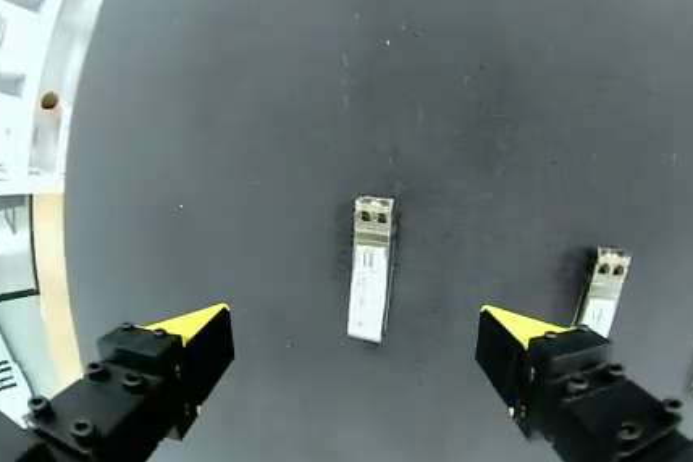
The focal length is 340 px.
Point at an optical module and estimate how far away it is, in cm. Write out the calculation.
Location: (369, 267)
Edge pixels: (351, 268), (392, 270)
Size in pixels = sqrt((392 - 351)^2 + (270 - 268)^2) = 41 px
Actual size ≈ 1.6 cm
Depth = focal length * actual size / size in pixels = 340 * 1.6 / 41 = 13.3 cm
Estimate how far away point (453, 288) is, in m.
0.123
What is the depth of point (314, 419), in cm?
14.4
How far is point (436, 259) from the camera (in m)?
0.125
